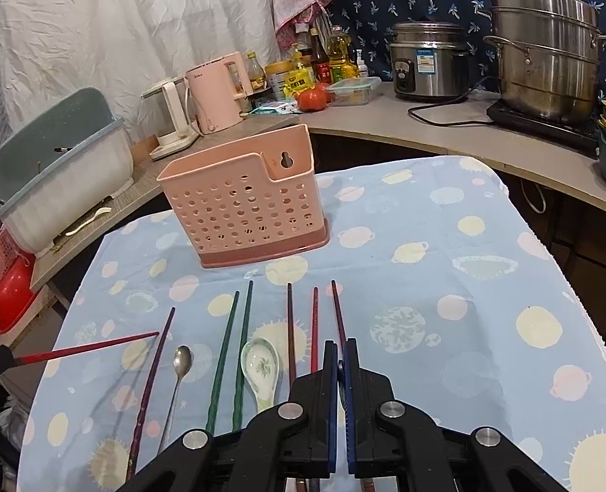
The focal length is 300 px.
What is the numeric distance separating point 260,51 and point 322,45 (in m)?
0.241

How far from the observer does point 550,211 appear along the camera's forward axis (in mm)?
477

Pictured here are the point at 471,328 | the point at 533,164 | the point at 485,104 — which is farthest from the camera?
the point at 485,104

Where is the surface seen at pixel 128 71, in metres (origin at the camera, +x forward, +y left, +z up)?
(0.748, 0.575, 0.568)

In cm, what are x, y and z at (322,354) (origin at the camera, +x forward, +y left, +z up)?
(27.2, -1.7, -10.1)

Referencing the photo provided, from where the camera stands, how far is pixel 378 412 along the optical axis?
0.232ft

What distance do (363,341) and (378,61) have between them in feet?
4.318

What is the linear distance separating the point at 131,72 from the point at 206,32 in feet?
1.038

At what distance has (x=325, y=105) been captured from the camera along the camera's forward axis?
2.943 feet

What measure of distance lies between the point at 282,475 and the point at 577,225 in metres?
0.708

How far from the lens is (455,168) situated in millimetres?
435

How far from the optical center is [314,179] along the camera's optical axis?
1.138 feet

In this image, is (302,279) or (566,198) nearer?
(302,279)

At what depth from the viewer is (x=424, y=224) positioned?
0.360 m

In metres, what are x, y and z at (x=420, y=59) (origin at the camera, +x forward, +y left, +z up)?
(0.707, -0.309, 0.543)

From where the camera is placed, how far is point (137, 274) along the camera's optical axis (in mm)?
458

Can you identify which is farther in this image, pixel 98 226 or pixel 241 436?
pixel 98 226

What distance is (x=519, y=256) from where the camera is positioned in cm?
27.5

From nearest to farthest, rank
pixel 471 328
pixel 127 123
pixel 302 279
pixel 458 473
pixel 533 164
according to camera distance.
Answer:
pixel 458 473 → pixel 471 328 → pixel 302 279 → pixel 533 164 → pixel 127 123

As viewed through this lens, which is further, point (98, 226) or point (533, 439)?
point (98, 226)

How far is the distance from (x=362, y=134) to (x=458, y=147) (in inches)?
9.02

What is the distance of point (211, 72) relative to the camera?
2.565ft

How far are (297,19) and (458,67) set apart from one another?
28.94 inches
